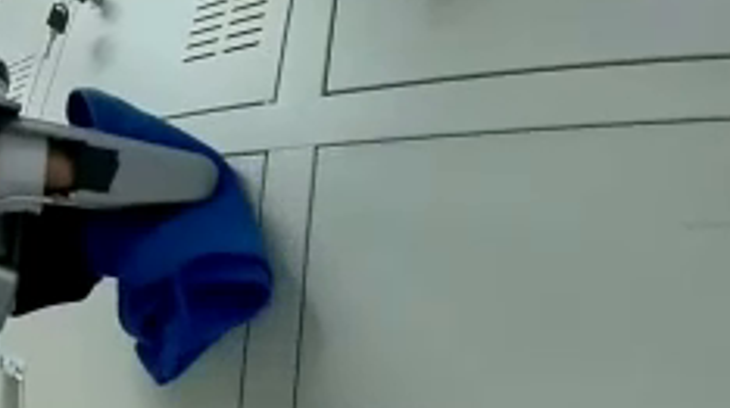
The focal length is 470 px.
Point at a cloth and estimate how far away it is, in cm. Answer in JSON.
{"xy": [188, 272], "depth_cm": 20.0}
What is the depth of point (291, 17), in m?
0.281
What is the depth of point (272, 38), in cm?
28.0
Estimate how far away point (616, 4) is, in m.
0.211
